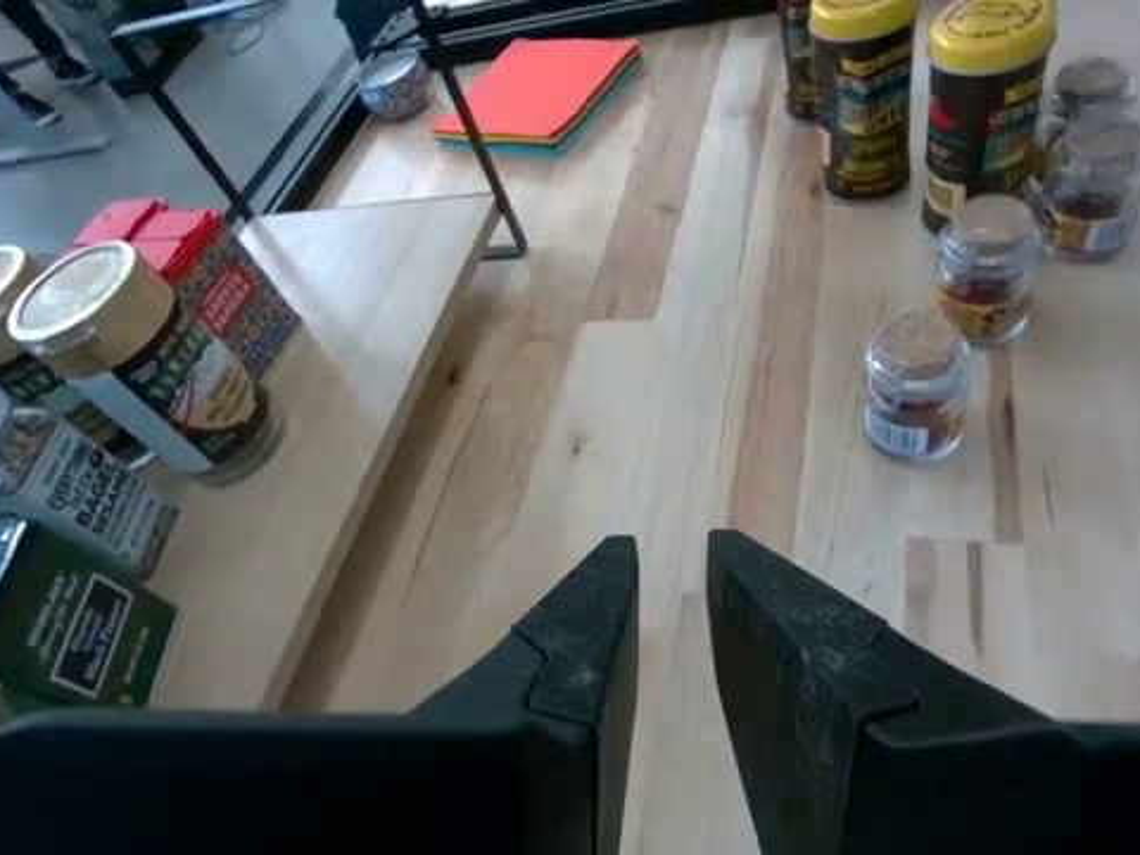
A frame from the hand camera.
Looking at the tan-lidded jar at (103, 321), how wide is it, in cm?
5.4 cm
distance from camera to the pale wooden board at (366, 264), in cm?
46.3 cm
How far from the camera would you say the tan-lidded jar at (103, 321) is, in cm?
30.0 cm
